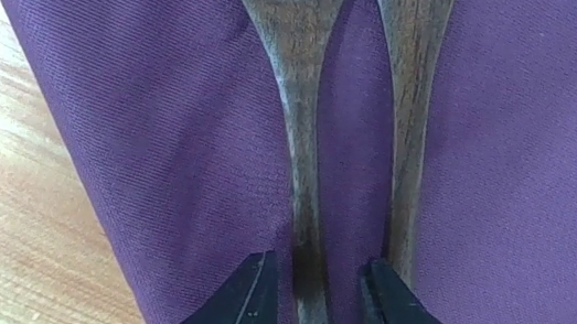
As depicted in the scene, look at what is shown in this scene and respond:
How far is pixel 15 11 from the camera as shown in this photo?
136 millimetres

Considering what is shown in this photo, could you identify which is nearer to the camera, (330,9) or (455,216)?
(330,9)

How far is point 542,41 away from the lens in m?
0.148

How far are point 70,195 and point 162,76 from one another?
1.35 inches

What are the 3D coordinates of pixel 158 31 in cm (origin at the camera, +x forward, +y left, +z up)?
(13.9, 2.5, 2.5)

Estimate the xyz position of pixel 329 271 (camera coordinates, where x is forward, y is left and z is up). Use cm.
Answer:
(15.5, -0.9, -2.4)

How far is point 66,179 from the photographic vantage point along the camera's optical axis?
0.152 metres

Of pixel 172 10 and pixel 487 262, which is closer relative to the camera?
pixel 172 10

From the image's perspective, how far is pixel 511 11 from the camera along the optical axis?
5.75 inches

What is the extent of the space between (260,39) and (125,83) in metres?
0.028

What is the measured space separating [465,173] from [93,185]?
79 millimetres

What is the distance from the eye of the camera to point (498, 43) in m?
0.148

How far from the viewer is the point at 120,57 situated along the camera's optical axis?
138 mm

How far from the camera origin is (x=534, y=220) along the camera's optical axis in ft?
0.524

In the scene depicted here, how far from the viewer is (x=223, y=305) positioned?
0.111 metres

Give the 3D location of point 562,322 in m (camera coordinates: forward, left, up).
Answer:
(0.168, -0.066, -0.039)

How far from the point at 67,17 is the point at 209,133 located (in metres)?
0.035

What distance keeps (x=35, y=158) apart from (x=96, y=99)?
0.022 m

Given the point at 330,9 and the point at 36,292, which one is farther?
the point at 36,292

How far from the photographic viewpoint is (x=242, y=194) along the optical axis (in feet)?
0.497

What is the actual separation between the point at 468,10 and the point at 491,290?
0.213 feet
